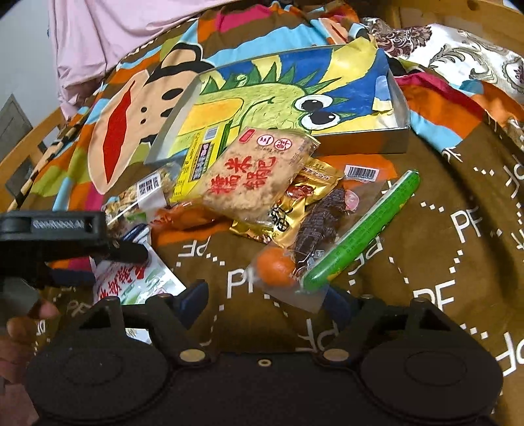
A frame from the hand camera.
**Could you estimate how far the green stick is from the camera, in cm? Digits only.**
16

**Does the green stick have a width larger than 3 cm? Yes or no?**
no

